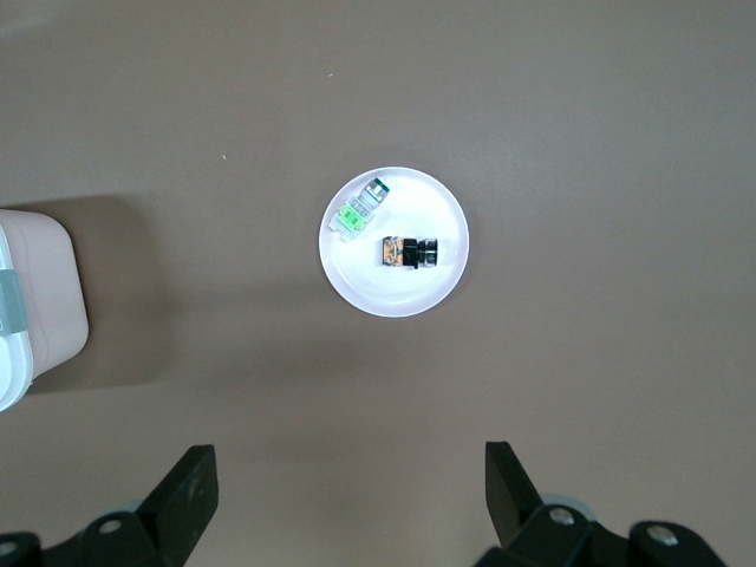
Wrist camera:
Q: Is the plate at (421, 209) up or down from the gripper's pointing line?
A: up
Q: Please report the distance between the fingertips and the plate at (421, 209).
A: 43.9 centimeters
